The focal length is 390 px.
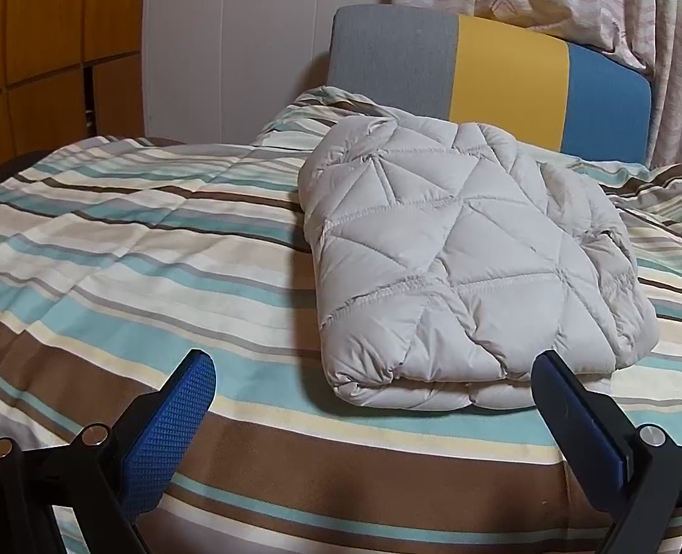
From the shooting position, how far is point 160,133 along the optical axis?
160.6 centimetres

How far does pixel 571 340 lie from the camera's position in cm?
22.6

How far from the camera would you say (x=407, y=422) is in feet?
0.81

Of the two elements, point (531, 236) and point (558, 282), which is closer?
point (558, 282)

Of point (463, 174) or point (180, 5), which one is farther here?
point (180, 5)

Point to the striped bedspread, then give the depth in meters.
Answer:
[93,280], 0.332 meters

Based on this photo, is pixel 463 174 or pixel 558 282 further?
pixel 463 174

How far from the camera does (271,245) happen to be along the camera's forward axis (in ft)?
1.36

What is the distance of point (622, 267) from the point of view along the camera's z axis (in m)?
0.27

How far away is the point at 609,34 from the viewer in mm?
886

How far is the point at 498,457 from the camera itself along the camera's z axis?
0.23 meters

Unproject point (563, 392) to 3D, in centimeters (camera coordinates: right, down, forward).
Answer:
(5.5, 3.0, 8.3)

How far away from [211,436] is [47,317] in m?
0.20

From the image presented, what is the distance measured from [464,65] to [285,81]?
2.376 ft

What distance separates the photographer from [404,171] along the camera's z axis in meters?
0.32

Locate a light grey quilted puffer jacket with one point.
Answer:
(462, 261)

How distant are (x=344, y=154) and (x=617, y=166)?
1.11 m

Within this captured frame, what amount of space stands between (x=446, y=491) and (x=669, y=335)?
0.34 metres

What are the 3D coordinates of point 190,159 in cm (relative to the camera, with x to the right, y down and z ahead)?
(-26.1, -19.4, 60.5)
